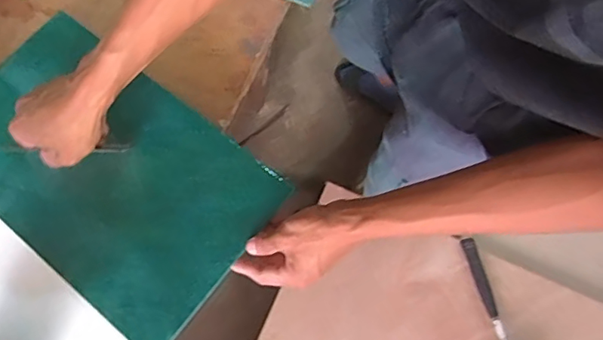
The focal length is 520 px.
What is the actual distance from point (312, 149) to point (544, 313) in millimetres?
706

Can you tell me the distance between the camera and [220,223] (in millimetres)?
598

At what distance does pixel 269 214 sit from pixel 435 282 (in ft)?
1.558

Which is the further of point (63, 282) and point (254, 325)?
point (254, 325)

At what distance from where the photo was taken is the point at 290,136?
1469 mm

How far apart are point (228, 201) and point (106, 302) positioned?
175 mm

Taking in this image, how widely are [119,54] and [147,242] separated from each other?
248 millimetres

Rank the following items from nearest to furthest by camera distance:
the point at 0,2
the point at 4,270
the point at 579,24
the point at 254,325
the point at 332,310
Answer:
the point at 579,24 < the point at 4,270 < the point at 0,2 < the point at 332,310 < the point at 254,325

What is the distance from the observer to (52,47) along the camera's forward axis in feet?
2.110

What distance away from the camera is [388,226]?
501mm

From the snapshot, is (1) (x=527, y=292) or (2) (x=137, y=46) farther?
(1) (x=527, y=292)

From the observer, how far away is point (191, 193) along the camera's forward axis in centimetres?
60.7

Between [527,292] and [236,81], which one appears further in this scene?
[527,292]

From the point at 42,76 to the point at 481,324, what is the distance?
2.640 ft

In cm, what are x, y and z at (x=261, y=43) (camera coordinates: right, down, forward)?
(-5.8, -18.2, 74.1)

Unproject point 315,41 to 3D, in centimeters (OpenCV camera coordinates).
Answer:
(4.0, -38.4, 156.2)

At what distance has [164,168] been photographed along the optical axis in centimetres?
61.3

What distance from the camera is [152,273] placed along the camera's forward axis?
1.881ft

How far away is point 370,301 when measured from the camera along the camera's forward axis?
95.5cm

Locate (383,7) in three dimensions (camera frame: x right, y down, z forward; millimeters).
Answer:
(95, -191, 620)

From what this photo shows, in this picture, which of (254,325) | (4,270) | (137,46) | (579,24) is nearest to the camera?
(579,24)

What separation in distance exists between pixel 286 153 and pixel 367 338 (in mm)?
649

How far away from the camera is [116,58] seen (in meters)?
0.417
